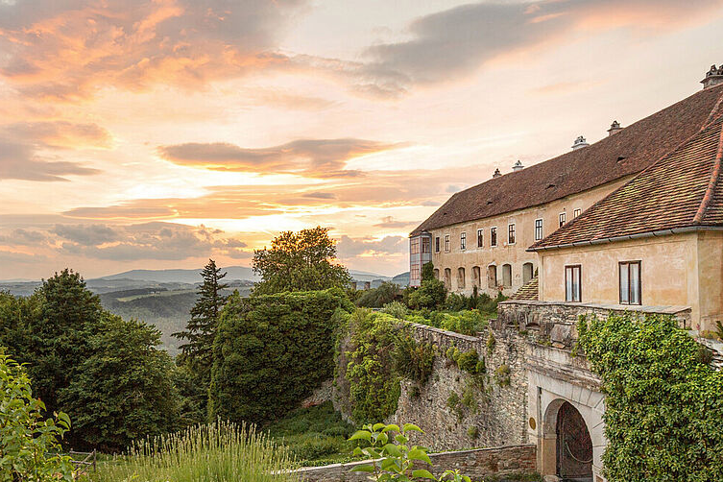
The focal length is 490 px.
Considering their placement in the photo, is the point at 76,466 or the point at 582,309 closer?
the point at 76,466

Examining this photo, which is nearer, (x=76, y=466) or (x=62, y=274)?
(x=76, y=466)

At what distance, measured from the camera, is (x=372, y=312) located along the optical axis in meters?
26.2

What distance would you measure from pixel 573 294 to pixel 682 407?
5.93 m

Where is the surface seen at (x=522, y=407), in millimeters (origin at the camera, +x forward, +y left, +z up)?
(12936, -4141, -4327)

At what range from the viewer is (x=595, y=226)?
12.8 m

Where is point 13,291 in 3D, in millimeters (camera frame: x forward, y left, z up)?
(43566, 32512, -4737)

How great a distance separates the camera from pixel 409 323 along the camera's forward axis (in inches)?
811

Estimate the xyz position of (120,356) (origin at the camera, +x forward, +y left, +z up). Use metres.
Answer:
(25.49, 13.01, -6.24)

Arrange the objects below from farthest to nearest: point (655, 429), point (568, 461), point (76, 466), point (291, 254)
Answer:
point (291, 254) → point (568, 461) → point (655, 429) → point (76, 466)

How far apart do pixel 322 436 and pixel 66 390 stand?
44.3ft

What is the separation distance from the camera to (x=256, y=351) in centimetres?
3095

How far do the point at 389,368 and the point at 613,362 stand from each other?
13044 mm

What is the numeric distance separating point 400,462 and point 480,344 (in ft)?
39.9

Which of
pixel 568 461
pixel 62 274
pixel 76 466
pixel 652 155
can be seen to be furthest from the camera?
pixel 62 274

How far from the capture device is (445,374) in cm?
1693

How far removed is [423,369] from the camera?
18.1 m

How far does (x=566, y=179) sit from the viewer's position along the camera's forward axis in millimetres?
30377

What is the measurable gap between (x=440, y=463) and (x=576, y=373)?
4029 mm

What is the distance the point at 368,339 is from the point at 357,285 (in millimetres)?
27405

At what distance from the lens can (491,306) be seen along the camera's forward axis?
32.6m

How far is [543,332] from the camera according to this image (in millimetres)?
11900
